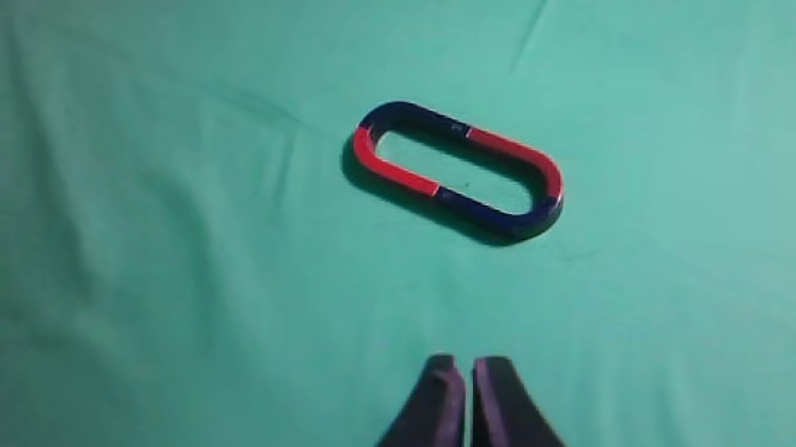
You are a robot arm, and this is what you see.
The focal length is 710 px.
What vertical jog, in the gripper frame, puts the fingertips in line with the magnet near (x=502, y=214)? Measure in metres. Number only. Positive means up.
-0.138
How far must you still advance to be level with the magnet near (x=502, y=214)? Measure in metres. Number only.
0.329
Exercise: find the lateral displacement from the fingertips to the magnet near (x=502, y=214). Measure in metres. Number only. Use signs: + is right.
0.033
